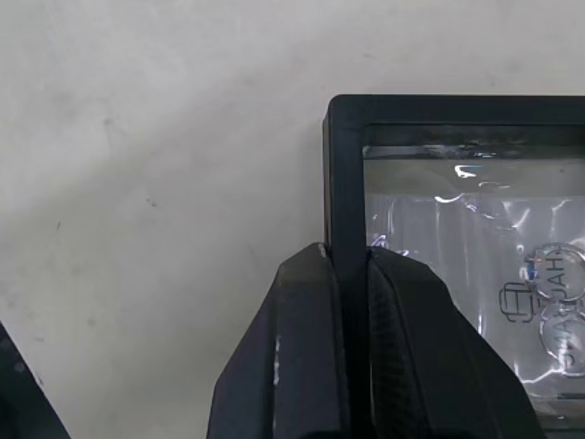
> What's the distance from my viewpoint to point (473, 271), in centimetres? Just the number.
10.2
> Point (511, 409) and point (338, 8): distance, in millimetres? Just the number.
97
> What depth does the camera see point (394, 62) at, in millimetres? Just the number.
121
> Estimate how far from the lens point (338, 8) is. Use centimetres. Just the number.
12.5
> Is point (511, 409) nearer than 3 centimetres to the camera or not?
no
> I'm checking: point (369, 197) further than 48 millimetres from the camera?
yes
